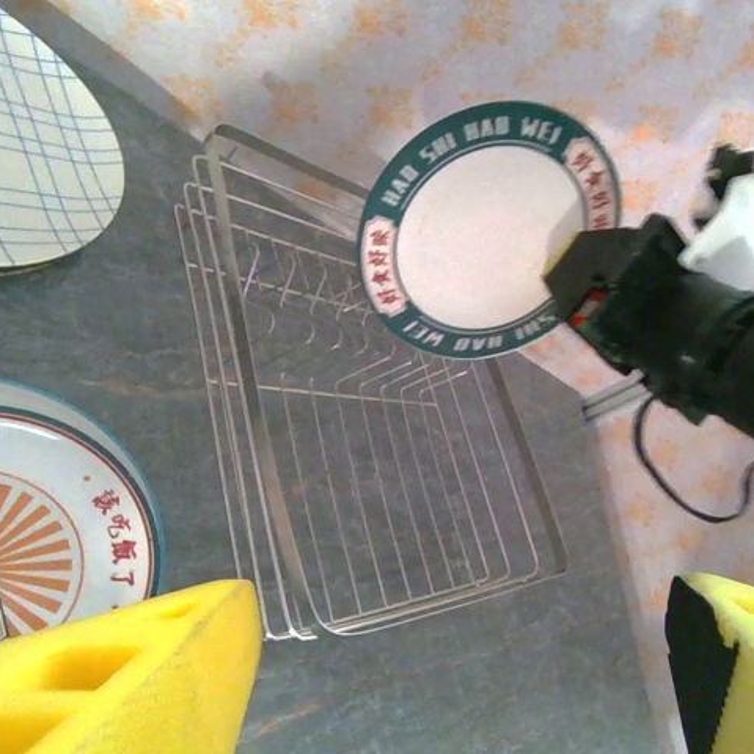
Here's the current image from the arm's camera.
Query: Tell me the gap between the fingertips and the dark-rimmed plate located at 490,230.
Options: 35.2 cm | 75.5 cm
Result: 35.2 cm
